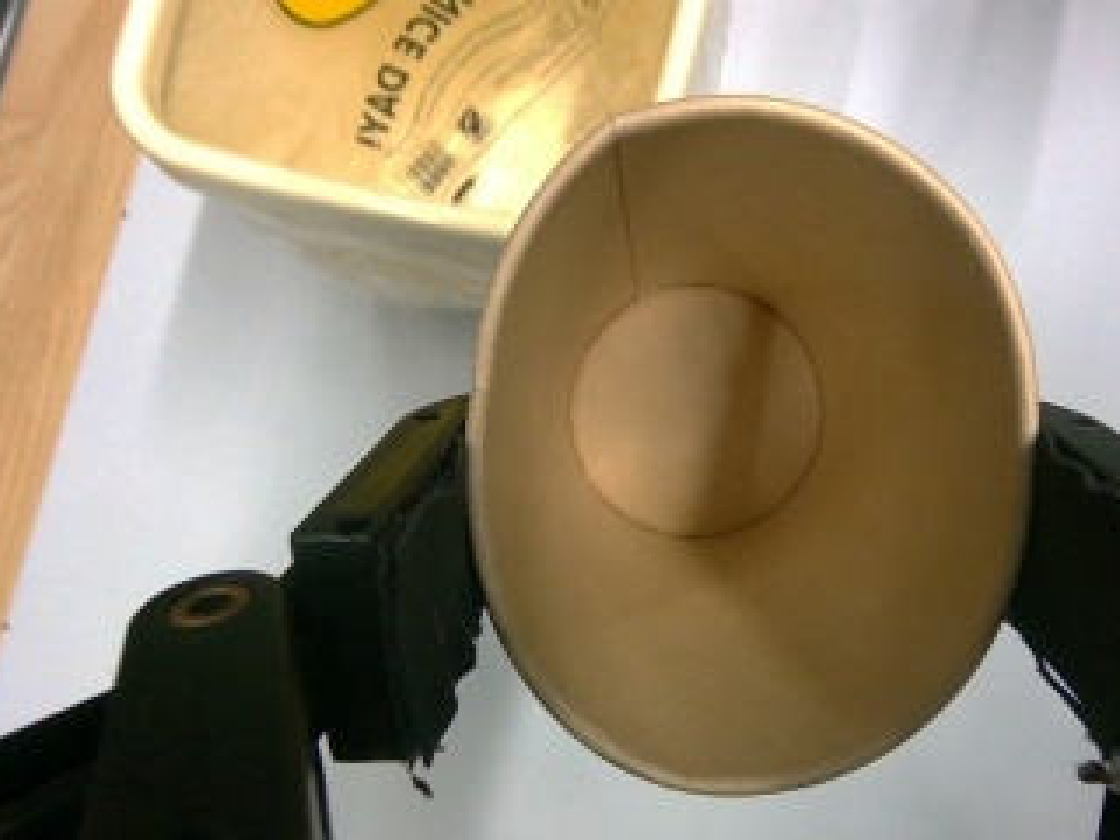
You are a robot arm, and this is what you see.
Between the bin at column 404, row 124 and the cup at column 754, row 439, the one that lies farther from the camera is the bin.
The width of the cup at column 754, row 439 is 6.0 centimeters.
